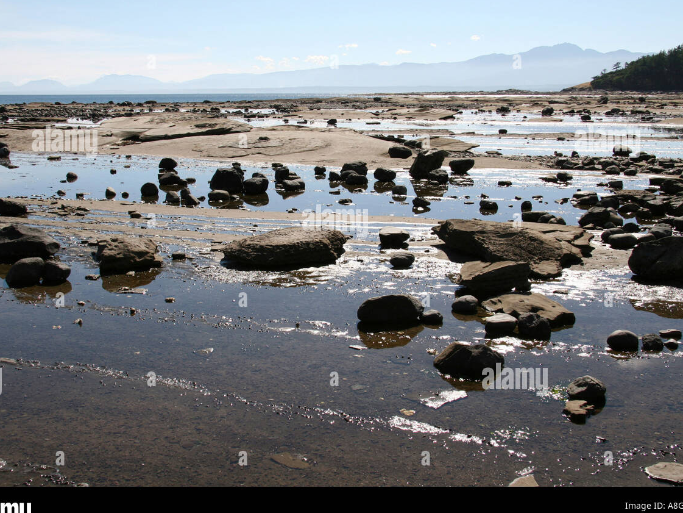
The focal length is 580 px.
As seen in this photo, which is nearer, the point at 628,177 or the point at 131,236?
the point at 131,236

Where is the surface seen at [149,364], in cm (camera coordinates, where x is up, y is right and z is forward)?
(-106, -188, 563)

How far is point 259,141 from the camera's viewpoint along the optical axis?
22.6 m

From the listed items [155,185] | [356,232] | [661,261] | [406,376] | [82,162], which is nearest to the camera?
[406,376]

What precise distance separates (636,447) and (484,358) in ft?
4.75

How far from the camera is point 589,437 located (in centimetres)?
450

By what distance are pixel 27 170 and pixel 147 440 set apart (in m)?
17.0

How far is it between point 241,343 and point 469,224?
467 cm

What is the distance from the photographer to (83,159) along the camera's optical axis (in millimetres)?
21041

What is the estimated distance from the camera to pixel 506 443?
175 inches

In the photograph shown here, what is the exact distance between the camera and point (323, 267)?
8.60 metres

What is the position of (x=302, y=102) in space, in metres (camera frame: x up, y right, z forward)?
(20.42, -5.18, 76.14)

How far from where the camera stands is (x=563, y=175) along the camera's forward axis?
53.4 feet

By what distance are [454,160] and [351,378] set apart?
13.8m

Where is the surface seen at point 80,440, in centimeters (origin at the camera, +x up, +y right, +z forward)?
(-142, -203, 445)

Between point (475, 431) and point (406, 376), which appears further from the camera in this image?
point (406, 376)

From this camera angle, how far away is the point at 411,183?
640 inches

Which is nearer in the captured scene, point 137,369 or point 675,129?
point 137,369

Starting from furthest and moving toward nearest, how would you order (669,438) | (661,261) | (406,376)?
(661,261), (406,376), (669,438)

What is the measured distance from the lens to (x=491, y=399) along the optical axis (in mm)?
5078

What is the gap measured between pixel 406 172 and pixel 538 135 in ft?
44.8

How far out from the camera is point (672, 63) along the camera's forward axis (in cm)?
7938
